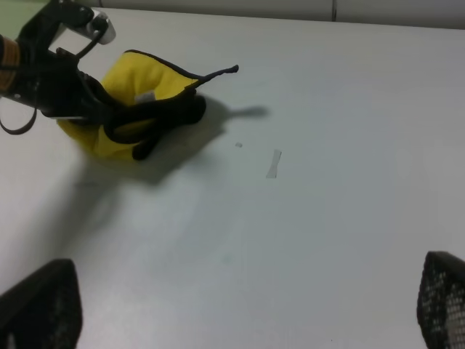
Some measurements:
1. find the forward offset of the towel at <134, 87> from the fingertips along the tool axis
394 millimeters
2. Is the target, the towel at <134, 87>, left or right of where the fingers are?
Left
